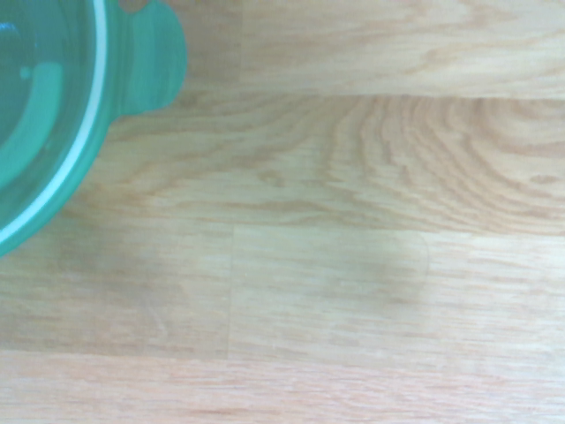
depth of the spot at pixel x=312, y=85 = 19.7cm
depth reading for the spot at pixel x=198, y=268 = 19.8cm
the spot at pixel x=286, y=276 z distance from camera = 19.7cm
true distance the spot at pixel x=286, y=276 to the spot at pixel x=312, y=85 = 7.1cm
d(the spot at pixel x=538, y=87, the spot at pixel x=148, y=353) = 17.1cm
